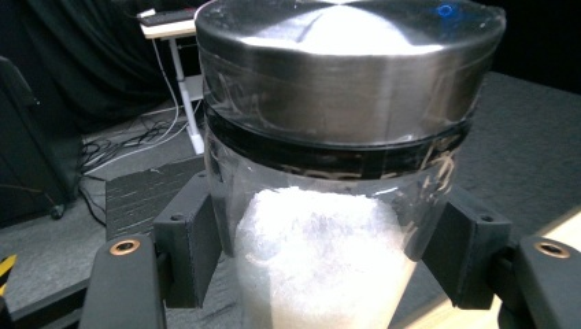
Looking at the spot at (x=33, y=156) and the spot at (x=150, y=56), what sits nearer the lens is the spot at (x=33, y=156).
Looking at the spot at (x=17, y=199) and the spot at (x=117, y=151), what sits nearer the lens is the spot at (x=17, y=199).
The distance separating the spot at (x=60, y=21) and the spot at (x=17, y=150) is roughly 0.78 m.
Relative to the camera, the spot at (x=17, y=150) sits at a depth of 1.12 m.
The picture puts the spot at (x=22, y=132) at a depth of 1.10 m.
